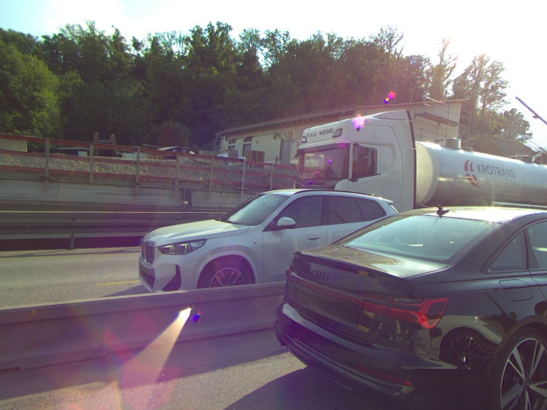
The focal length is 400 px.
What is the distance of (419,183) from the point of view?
39.5 ft

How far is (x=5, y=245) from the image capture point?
10.7 m

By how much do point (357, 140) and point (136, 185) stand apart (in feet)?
35.1

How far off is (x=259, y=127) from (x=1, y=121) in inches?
1474

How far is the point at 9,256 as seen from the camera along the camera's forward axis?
355 inches

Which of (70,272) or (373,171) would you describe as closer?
(70,272)

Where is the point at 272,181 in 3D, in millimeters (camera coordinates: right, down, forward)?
(-53, -1230, 21577)

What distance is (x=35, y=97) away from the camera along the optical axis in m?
52.5

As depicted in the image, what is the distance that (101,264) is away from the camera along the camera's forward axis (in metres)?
8.16

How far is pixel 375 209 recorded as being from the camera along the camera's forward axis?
146 inches

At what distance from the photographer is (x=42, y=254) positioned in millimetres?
9221

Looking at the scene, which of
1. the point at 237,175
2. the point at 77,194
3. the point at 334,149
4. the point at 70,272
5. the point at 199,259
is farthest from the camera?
the point at 237,175

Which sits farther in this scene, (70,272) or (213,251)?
(70,272)

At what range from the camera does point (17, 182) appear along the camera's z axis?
1520 centimetres

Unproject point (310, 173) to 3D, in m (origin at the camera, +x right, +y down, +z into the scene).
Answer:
(1.03, -0.83, 10.99)

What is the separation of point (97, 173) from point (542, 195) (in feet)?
57.8

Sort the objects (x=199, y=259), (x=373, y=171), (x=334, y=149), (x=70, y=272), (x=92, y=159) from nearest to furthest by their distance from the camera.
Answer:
(x=199, y=259) → (x=70, y=272) → (x=373, y=171) → (x=334, y=149) → (x=92, y=159)

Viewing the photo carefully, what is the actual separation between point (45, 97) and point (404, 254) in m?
60.7

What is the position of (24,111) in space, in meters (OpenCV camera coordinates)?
(-33.32, -12.06, 55.04)

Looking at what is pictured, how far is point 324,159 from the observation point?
12.4 meters

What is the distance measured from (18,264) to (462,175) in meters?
12.1

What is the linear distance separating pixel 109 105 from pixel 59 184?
228ft

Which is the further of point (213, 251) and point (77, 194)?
point (77, 194)
